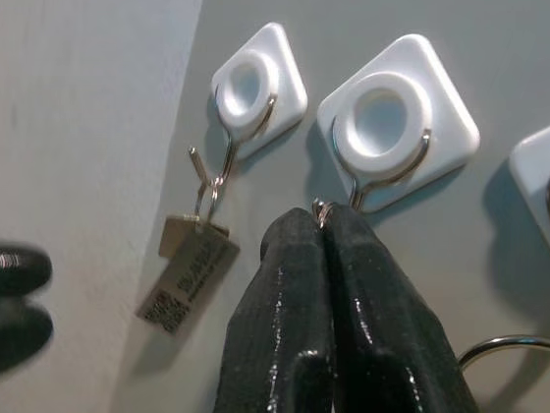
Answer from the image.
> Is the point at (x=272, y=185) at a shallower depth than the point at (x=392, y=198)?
no
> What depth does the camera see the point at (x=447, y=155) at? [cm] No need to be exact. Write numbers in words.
eleven centimetres
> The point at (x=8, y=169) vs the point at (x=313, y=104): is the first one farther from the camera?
yes
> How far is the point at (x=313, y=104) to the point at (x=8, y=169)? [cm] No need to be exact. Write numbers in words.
thirty-six centimetres
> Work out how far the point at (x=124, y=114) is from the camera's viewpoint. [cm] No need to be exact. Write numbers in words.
twenty-four centimetres
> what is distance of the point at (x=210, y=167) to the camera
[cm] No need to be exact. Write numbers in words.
eighteen centimetres
